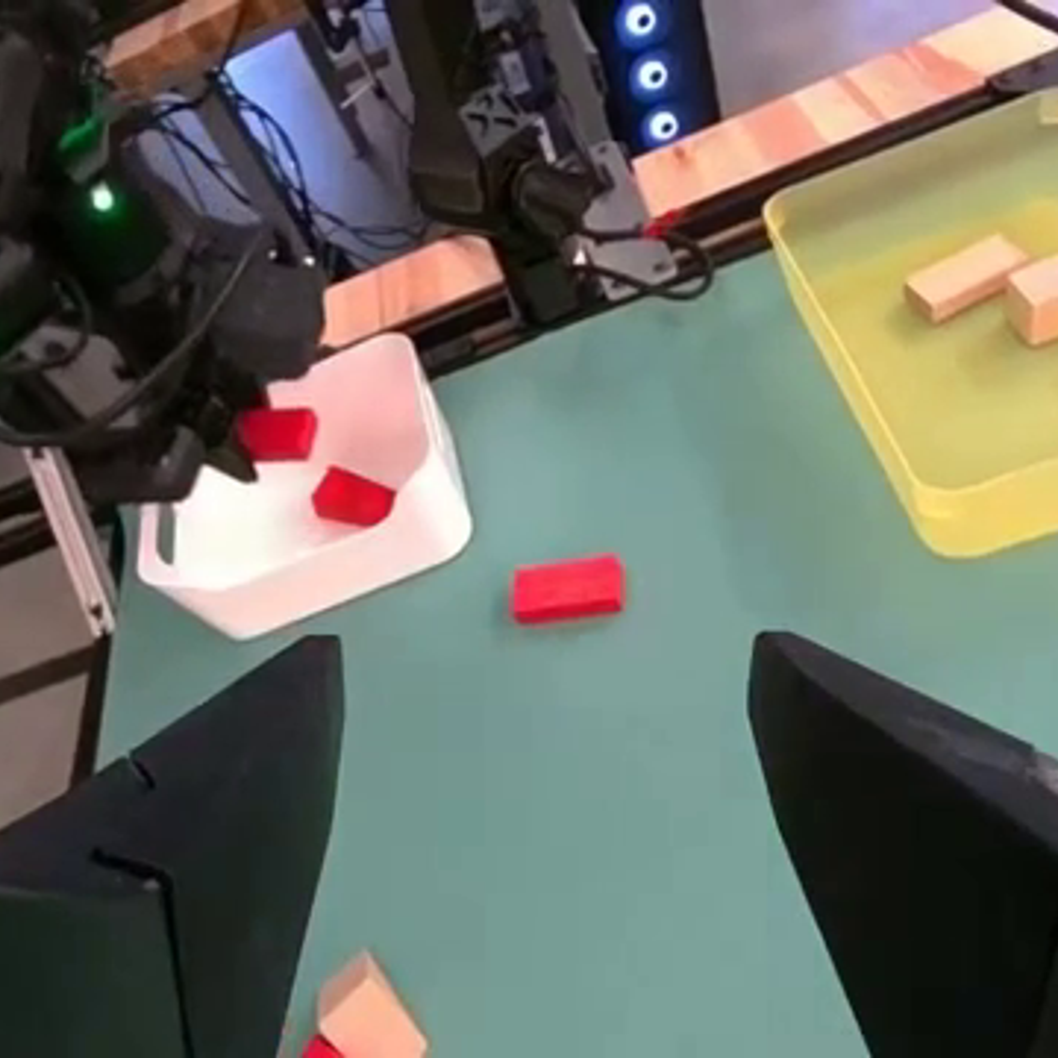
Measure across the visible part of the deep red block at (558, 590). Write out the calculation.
True size ≈ 6.2 cm
Edge pixels: (513, 597), (623, 582)
Size in the image = √((623 - 513)² + (597 - 582)²) = 111 px
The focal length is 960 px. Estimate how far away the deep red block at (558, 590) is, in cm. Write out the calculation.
Depth = focal length × true size / size in the image = 960 × 6.2 / 111 = 53.6 cm
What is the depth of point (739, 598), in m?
0.503
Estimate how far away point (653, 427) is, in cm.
59.7
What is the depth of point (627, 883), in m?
0.436
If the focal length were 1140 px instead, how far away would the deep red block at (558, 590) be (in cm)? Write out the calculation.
Depth = focal length × true size / size in the image = 1140 × 6.2 / 111 = 63.7 cm
